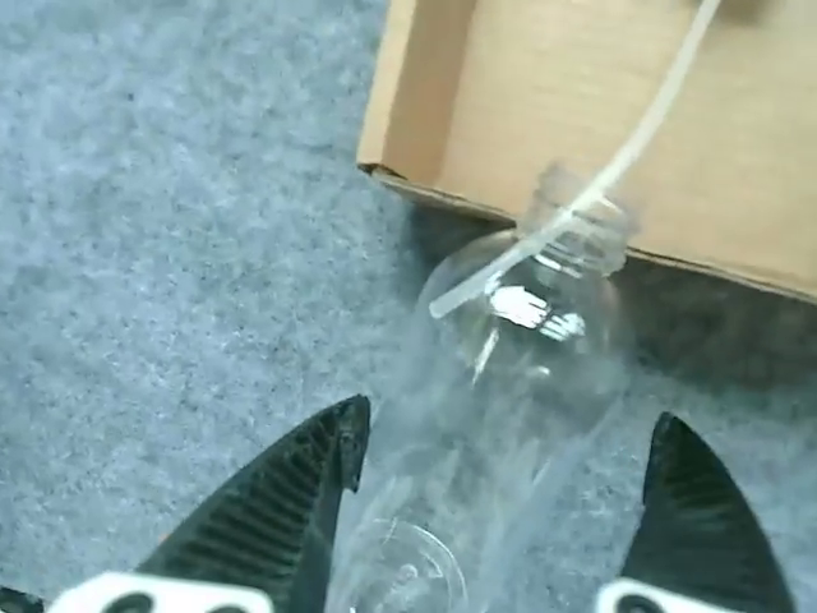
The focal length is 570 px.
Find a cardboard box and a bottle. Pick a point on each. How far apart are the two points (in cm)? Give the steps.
Cardboard box: pixel (492, 90), depth: about 14.6 cm
Bottle: pixel (506, 383), depth: about 14.9 cm
Offset across the image: about 7.5 cm
Depth offset = 14.9 - 14.6 = 0.3 cm
Distance = sqrt(offset across the image^2 + depth offset^2) = sqrt(7.5^2 + 0.3^2) = 7.5 cm
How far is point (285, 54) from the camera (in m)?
0.16
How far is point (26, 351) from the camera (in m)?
0.19
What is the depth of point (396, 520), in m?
0.16
